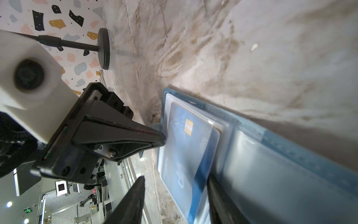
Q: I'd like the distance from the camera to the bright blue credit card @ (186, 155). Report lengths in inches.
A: 4.2 inches.
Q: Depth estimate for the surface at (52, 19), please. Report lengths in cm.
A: 41.3 centimetres.
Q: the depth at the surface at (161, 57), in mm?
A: 142 millimetres.
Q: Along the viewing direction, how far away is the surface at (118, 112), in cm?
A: 12.9 centimetres.
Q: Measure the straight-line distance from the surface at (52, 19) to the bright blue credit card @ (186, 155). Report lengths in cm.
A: 60.7 centimetres.
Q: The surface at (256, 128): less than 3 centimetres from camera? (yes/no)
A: No.
